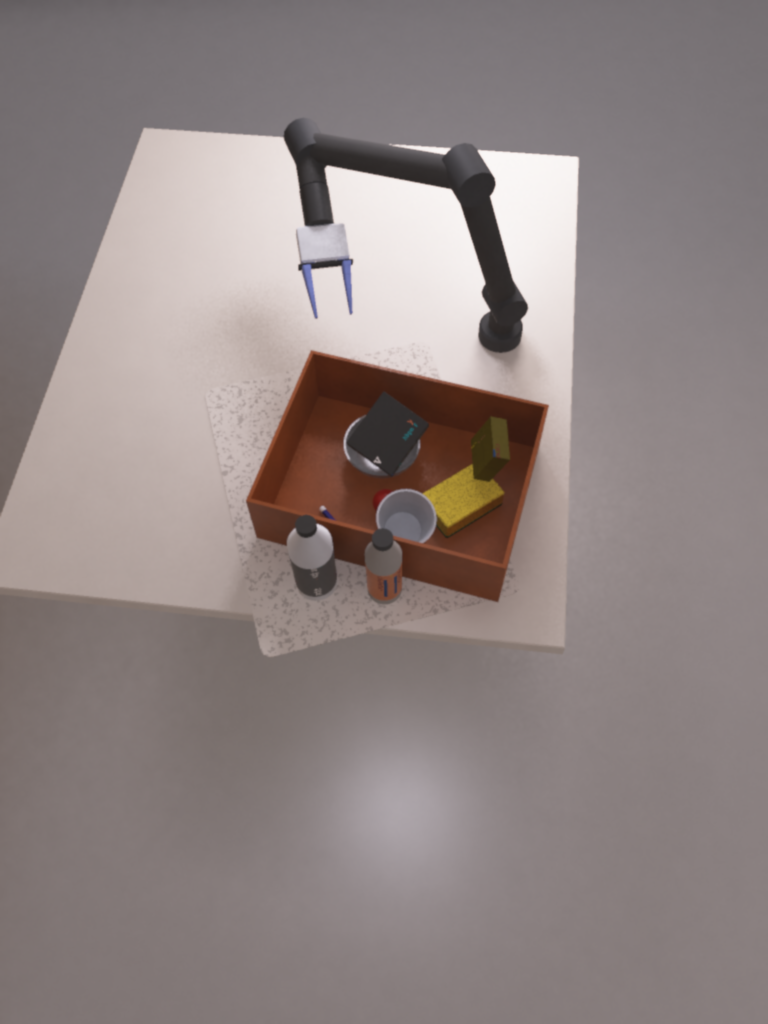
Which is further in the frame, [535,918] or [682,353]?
[682,353]

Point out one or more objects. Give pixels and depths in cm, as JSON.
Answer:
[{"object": "bottle", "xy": [312, 559], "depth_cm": 132.3}, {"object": "sponge", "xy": [463, 501], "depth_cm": 147.4}]

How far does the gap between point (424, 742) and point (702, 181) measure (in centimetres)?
205.7

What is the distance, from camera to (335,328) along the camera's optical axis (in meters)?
1.710

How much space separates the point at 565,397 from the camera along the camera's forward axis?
1.624m

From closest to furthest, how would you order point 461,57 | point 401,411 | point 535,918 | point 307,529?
point 307,529
point 401,411
point 535,918
point 461,57

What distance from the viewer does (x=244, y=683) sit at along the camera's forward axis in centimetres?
220.5

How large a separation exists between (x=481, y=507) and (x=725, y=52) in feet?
8.871

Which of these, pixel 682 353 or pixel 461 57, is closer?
pixel 682 353

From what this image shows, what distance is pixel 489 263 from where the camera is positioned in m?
1.480

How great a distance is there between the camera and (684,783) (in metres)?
2.073

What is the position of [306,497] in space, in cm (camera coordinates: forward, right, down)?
(152.9, -12.8, -2.4)

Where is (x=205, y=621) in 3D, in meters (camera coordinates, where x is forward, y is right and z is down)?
(2.285, -0.440, 0.270)

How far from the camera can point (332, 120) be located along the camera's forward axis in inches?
125.48

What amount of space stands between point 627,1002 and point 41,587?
1.406m

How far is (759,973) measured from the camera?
1885 millimetres

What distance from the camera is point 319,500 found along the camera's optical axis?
1.525 metres

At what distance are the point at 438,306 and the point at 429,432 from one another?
0.943ft
